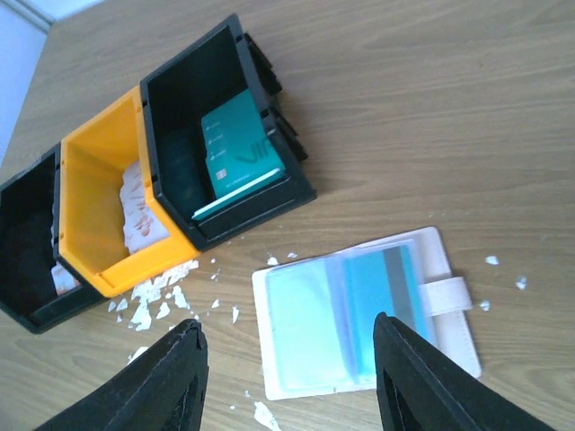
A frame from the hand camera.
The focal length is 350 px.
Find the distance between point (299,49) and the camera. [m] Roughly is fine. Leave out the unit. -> 0.37
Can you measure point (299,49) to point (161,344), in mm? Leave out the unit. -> 365
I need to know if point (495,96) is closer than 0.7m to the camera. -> yes
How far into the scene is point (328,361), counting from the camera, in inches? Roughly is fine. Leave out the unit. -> 10
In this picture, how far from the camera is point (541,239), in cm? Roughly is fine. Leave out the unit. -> 23
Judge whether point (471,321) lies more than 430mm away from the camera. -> no
